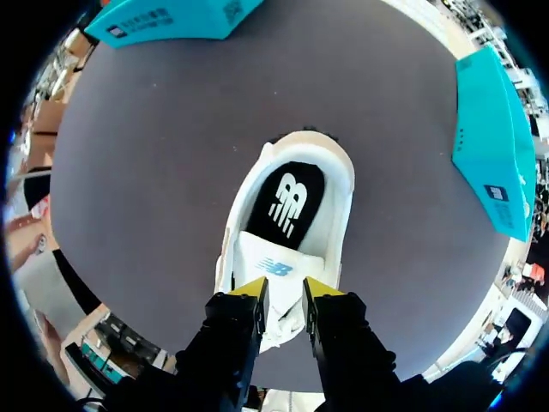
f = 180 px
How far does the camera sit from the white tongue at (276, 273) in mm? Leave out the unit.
127
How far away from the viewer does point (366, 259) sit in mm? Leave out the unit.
231
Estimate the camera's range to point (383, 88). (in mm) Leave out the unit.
185
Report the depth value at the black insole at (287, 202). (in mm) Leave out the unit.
170
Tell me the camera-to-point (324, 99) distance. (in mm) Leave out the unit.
189
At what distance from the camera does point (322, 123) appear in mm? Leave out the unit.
195
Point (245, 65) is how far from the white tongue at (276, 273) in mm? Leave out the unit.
245
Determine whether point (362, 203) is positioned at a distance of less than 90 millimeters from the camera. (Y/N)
N.
